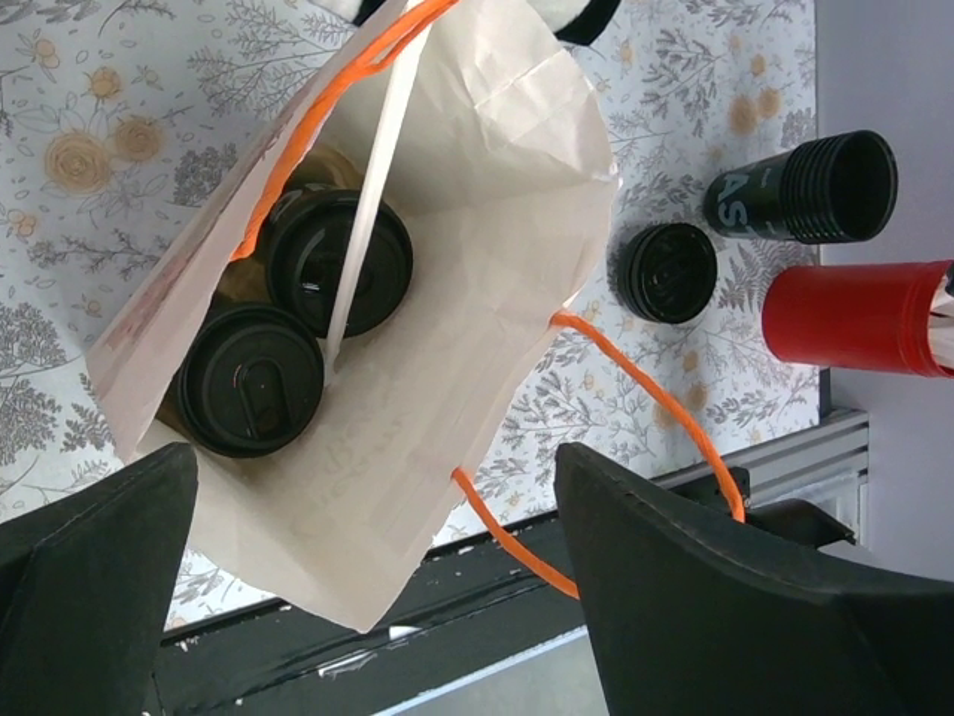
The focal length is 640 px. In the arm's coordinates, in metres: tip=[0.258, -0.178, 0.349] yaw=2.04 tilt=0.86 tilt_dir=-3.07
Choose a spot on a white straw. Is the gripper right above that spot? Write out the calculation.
White straw: at (367, 209)
Where the gripper would land: (222, 364)
Gap right in the picture ≈ 0.063 m
Gap up in the picture ≈ 0.078 m
Picture right, in the arm's axes = (cos(yaw), sin(yaw)) = (cos(2.04), sin(2.04)) = (-0.452, 0.892)
Picture up, in the arm's axes = (-sin(yaw), cos(yaw)) = (-0.892, -0.452)
Move = gap right * picture right + gap up * picture up = 0.063 * (-0.452, 0.892) + 0.078 * (-0.892, -0.452) = (-0.098, 0.021) m
Goal = tip + move = (0.258, -0.178) + (-0.098, 0.021) = (0.160, -0.157) m
Distance to move = sqrt((-0.098)^2 + 0.021^2) = 0.100 m
Lined up (within 0.02 m)? 0.100 >= 0.02, so no
